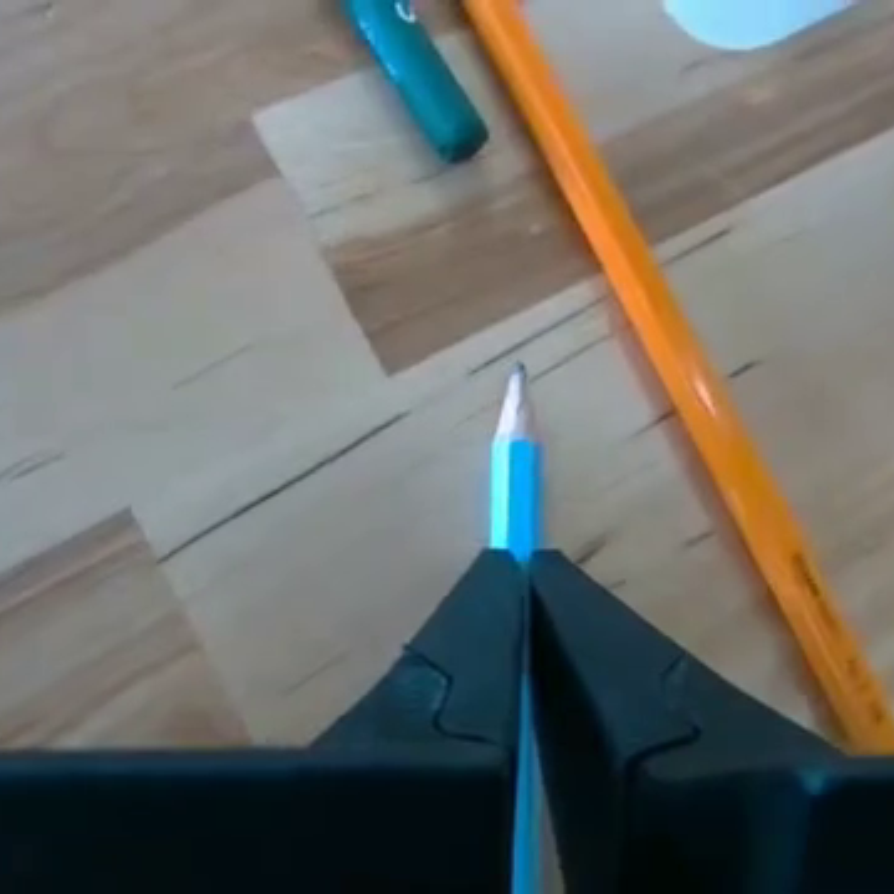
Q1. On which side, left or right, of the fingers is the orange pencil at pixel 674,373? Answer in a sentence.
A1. The orange pencil at pixel 674,373 lies to the gripper's right.

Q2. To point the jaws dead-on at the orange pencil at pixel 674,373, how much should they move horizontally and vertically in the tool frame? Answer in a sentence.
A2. The alignment correction needed for the orange pencil at pixel 674,373 in the end effector's frame is 23 millimeters right and 25 millimeters up.

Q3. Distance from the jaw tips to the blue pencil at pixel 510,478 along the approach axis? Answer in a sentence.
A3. Along the tool axis, the blue pencil at pixel 510,478 sits beyond the tool tip by 12 millimeters.

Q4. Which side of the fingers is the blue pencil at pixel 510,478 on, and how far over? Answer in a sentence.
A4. I need to move sideways to line up with the blue pencil at pixel 510,478, and the move is 2 millimeters left.

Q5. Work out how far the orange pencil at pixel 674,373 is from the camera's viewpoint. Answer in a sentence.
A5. The distance from the camera to the orange pencil at pixel 674,373 comes out to 120 millimeters.

